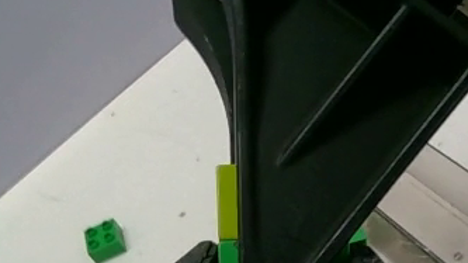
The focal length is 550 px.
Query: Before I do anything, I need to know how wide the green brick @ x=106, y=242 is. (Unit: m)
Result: The green brick @ x=106, y=242 is roughly 0.036 m across.
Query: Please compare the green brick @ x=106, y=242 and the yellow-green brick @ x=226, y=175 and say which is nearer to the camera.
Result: Looking at the green brick @ x=106, y=242 and the yellow-green brick @ x=226, y=175, what sits nearer the lens is the yellow-green brick.
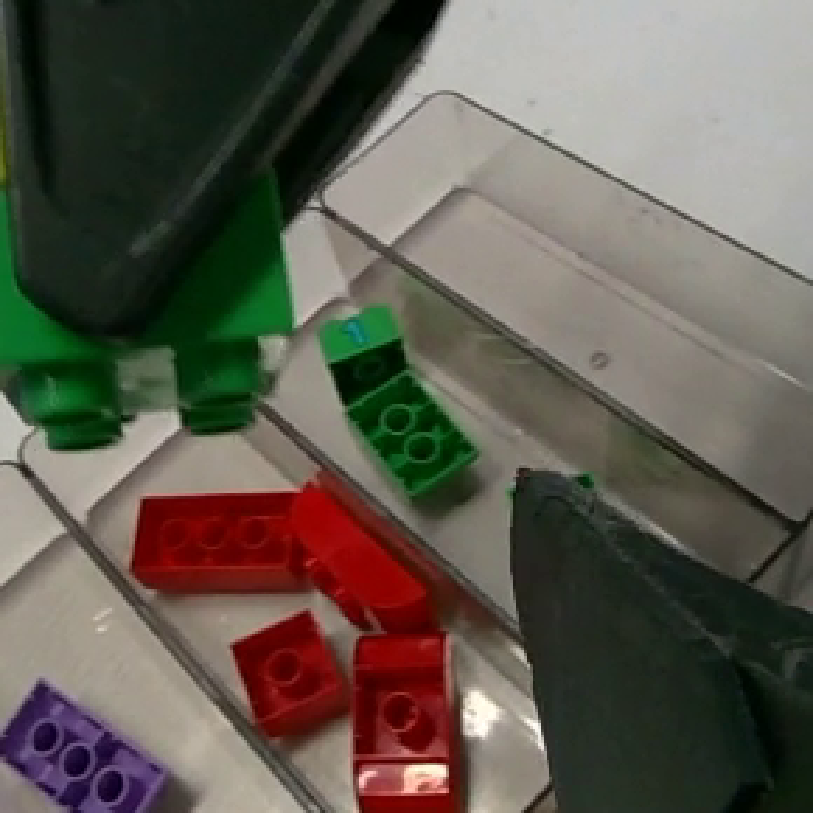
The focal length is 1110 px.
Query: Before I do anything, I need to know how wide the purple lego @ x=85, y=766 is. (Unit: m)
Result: The purple lego @ x=85, y=766 is roughly 0.030 m across.
